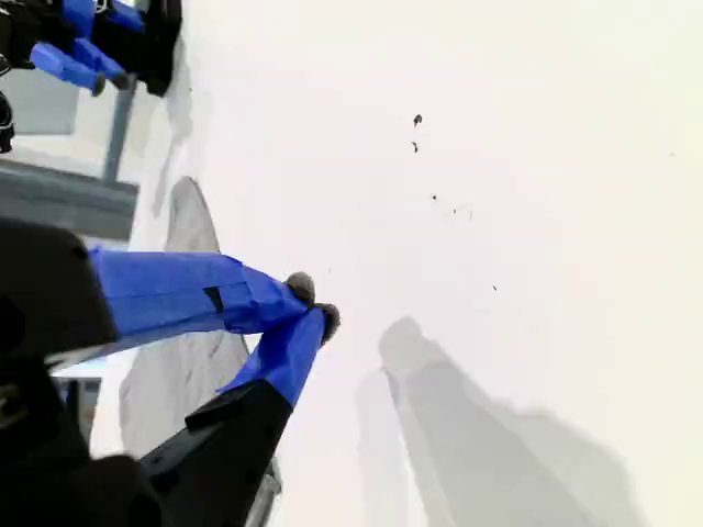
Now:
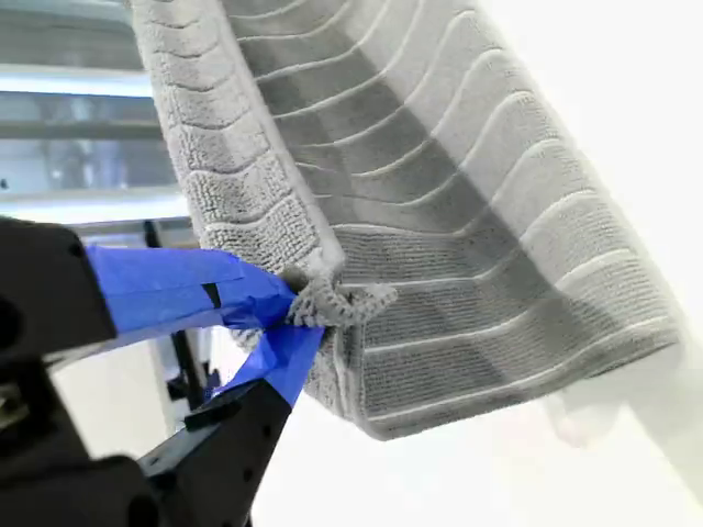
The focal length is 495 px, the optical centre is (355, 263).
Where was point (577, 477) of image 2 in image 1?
out of view
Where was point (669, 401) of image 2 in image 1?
out of view
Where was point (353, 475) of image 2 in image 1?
out of view
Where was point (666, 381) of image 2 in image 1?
out of view
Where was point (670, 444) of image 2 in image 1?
out of view
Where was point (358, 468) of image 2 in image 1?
out of view
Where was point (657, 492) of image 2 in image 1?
out of view
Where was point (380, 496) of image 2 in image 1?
out of view
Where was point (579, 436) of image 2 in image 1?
out of view
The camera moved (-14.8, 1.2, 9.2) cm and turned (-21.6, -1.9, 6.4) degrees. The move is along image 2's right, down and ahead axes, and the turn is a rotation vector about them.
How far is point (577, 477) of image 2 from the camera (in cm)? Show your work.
Same point in image 1: out of view, so can't triangulate
Estimated depth: about 20.9 cm
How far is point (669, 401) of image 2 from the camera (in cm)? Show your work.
Same point in image 1: out of view, so can't triangulate
Estimated depth: about 17.4 cm
